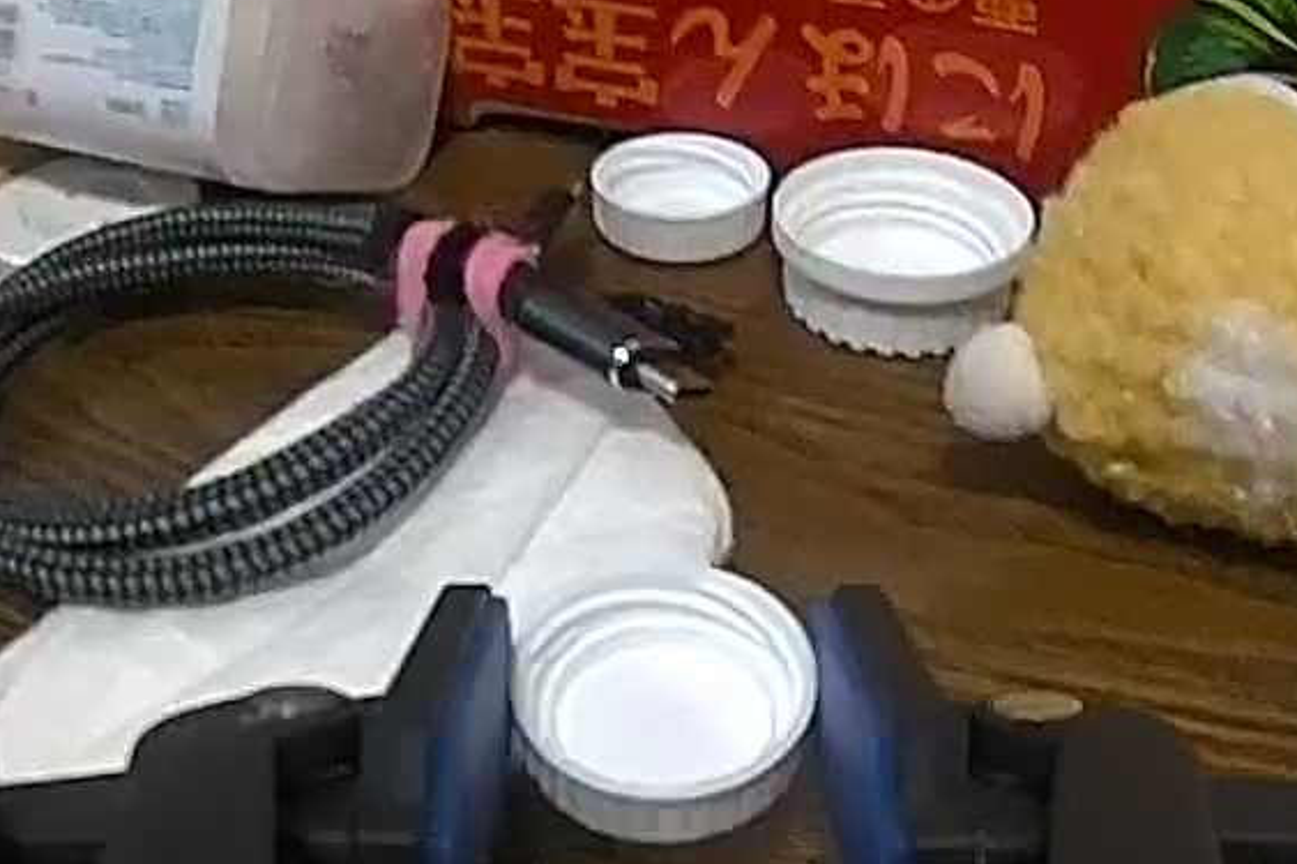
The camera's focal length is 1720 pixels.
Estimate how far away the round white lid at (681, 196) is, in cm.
28.0
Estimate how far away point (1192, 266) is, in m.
0.202
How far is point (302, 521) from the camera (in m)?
0.201
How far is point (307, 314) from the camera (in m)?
0.271
